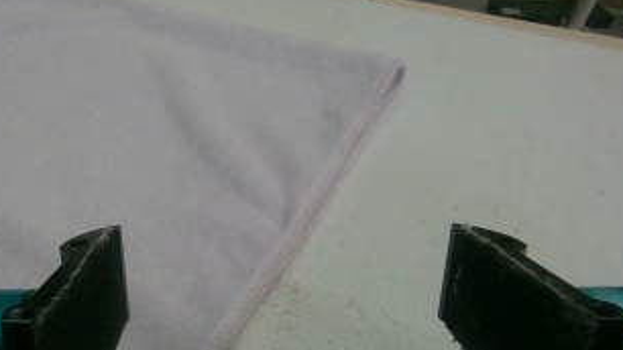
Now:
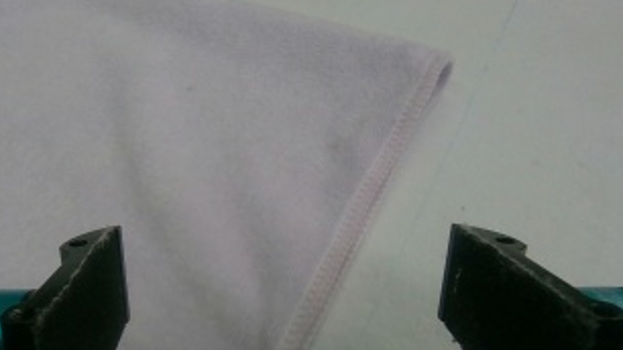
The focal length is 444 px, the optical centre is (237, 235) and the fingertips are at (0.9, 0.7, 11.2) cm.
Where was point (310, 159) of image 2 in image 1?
[312, 120]
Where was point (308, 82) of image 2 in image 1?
[305, 76]
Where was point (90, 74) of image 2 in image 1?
[140, 67]
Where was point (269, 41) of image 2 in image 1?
[276, 51]
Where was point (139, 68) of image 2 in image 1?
[178, 65]
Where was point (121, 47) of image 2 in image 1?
[162, 52]
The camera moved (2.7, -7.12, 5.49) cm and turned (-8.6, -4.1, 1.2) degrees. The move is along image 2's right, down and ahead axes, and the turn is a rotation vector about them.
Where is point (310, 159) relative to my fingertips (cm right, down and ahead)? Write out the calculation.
Same point in image 1: (312, 120)
Lens distortion: small
Corrected for the turn = (312, 120) rotated by (8.6, 4.1, -1.2) degrees = (347, 41)
Disparity in y = 41 - 159 = -118 px
Pixels from centre = 41 - 235 = -194 px
Depth = (focal length * move down - pixels from centre * move ahead) / disparity = (444 * (-7.12) - (-194) * 5.49) / (-118) = (-3161.28 - (-1065.06)) / (-118) = -2096.22 / (-118) = 17.8 cm
Right of the camera = (x - centre x) * depth / focal length = (310 - 237) * 17.8 / 444 = 2.9 cm
Down from the camera = (y - centre y) * depth / focal length = (159 - 235) * 17.8 / 444 = -3.0 cm
Offset = (right, down, depth) - fingertips = (2.9, -3.0, 17.8) - (0.9, 0.7, 11.2) = (2.0, -3.7, 6.6) cm
Between the fingers? no
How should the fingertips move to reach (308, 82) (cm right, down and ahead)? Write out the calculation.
Same point in image 1: (305, 76)
Lens distortion: small
Corrected for the turn = (305, 76) rotated by (8.6, 4.1, -1.2) degrees = (340, -9)
Disparity in y = -9 - 82 = -91 px
Pixels from centre = -9 - 235 = -244 px
Depth = (focal length * move down - pixels from centre * move ahead) / disparity = (444 * (-7.12) - (-244) * 5.49) / (-91) = (-3161.28 - (-1339.56)) / (-91) = -1821.72 / (-91) = 20.0 cm
Right of the camera = (x - centre x) * depth / focal length = (308 - 237) * 20.0 / 444 = 3.2 cm
Down from the camera = (y - centre y) * depth / focal length = (82 - 235) * 20.0 / 444 = -6.9 cm
Offset = (right, down, depth) - fingertips = (3.2, -6.9, 20.0) - (0.9, 0.7, 11.2) = (2.3, -7.6, 8.8) cm
Between the fingers? no
